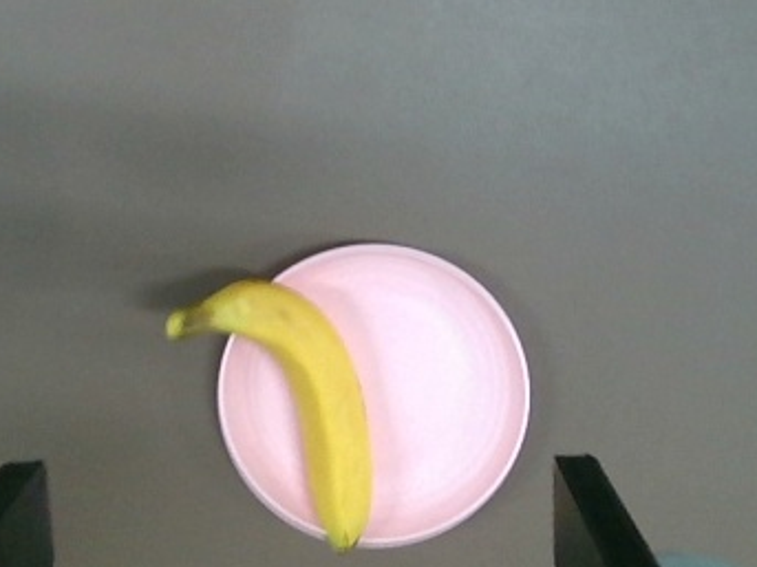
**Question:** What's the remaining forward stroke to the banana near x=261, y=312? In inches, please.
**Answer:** The forward offset of the banana near x=261, y=312 from the gripper's fingertips along the tool axis is 13.5 in.

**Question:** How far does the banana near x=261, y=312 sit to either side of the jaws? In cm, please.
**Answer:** The lateral shift required before the jaws line up with the banana near x=261, y=312 is 4.4 cm to the left.

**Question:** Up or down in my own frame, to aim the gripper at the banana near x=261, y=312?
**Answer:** In gripper coordinates, pointing straight at the banana near x=261, y=312 requires the gripper to move down.

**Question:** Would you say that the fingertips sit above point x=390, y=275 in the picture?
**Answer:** No.

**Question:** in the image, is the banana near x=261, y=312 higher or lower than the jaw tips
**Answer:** In the image, the banana near x=261, y=312 appears higher than the jaw tips.

